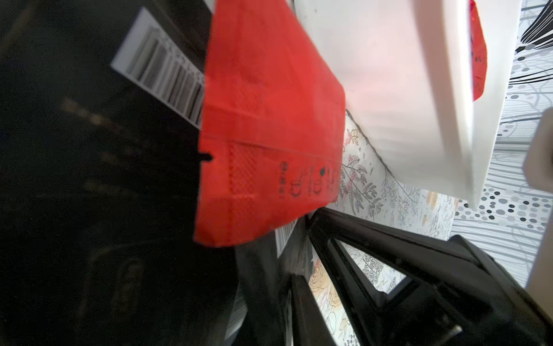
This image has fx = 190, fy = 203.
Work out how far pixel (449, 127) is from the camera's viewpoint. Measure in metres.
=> Around 0.089 meters.
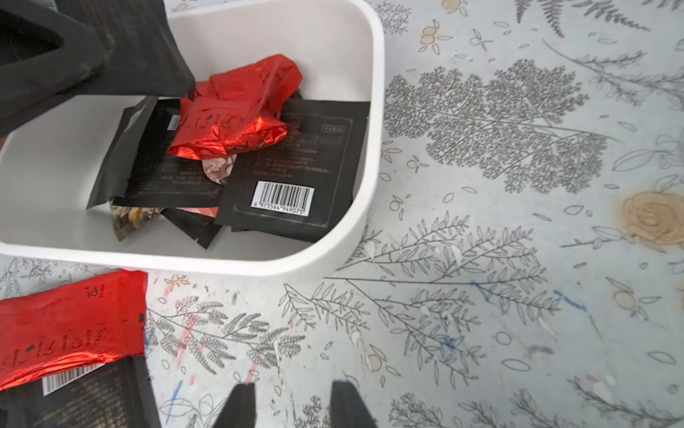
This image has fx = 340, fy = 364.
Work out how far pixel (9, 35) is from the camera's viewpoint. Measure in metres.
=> Around 0.102 meters.
